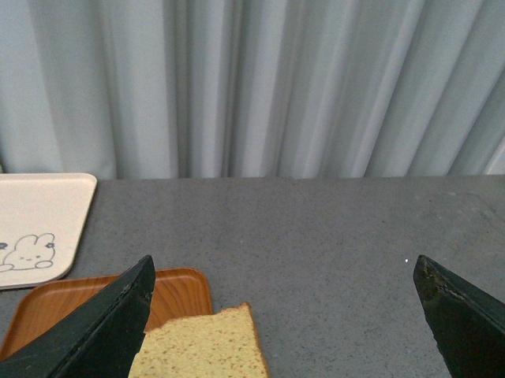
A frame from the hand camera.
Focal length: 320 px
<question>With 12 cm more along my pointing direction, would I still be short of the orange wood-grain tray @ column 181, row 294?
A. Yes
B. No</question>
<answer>A</answer>
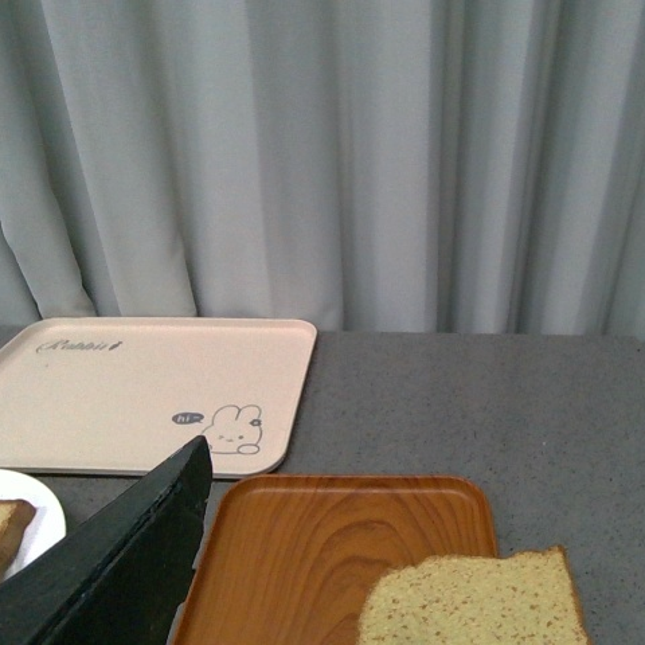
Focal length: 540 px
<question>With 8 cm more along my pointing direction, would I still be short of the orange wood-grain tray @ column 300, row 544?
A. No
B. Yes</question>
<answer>B</answer>
